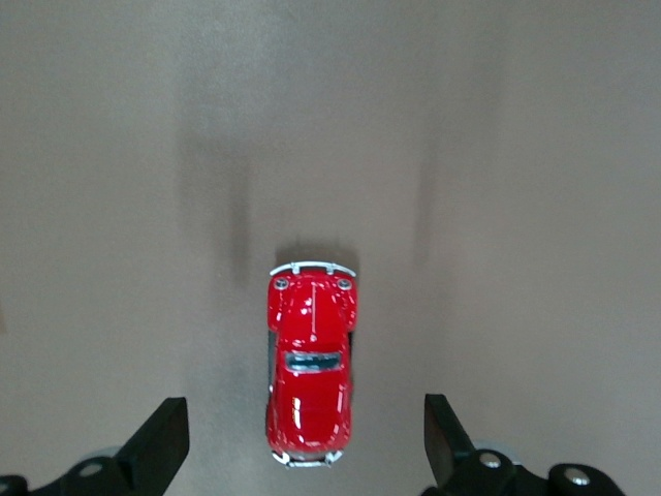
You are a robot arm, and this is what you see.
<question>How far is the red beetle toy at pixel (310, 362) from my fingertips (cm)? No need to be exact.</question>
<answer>Roughly 3 cm.</answer>
